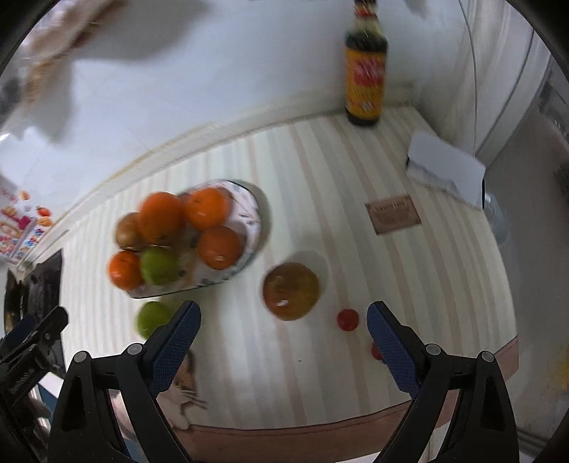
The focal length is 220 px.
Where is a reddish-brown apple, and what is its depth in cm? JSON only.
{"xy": [291, 290], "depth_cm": 20.8}
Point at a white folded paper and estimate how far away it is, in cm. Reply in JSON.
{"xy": [446, 169], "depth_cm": 25.2}
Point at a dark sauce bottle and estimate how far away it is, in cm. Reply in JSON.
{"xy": [366, 71], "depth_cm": 22.1}
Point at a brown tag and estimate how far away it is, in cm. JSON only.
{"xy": [393, 213], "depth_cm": 27.1}
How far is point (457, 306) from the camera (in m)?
0.21
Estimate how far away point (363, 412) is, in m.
0.20
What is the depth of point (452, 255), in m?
0.23
